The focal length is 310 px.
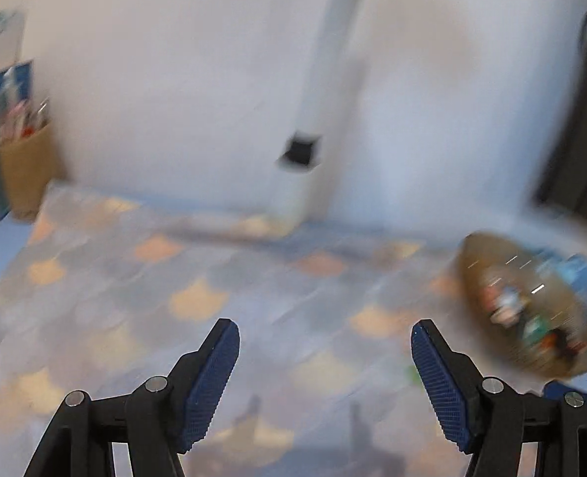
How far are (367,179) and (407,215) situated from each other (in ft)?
0.316

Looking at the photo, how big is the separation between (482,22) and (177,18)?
40.0cm

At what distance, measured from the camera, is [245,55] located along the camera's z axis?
0.322 metres

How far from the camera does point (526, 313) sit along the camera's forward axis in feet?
1.007

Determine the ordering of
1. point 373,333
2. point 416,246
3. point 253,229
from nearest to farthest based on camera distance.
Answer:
point 373,333 < point 253,229 < point 416,246

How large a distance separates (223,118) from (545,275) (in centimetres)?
52.6

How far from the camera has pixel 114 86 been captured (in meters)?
0.328

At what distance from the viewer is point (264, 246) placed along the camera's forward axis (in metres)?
0.335

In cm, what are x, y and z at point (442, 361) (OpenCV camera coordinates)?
(4.4, 3.7, 7.8)

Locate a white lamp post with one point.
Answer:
[319, 87]

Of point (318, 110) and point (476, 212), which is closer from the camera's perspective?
point (318, 110)

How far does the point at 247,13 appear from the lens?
0.950ft

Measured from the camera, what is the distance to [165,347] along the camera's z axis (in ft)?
0.749

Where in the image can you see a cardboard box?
(23,171)

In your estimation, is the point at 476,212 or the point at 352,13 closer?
the point at 352,13

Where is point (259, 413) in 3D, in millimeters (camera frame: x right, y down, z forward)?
(-28, 131, 202)

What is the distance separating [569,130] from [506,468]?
452mm

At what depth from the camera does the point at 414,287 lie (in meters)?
0.361

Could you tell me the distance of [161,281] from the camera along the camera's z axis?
0.930 feet
